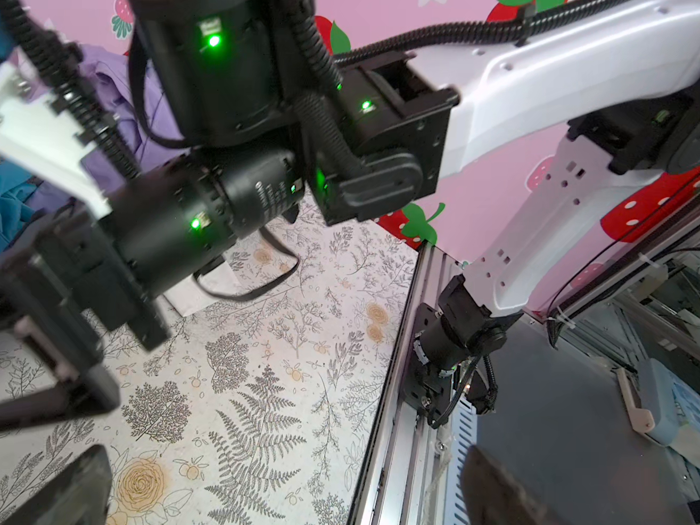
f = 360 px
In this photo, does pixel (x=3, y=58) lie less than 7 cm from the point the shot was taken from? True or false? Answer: false
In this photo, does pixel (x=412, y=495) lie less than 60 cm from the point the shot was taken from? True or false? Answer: true
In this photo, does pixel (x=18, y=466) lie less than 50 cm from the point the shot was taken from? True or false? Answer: true
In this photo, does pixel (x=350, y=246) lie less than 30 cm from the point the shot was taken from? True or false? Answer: false
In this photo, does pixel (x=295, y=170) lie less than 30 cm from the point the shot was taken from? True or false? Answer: true
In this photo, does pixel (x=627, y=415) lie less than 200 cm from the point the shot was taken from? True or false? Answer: true
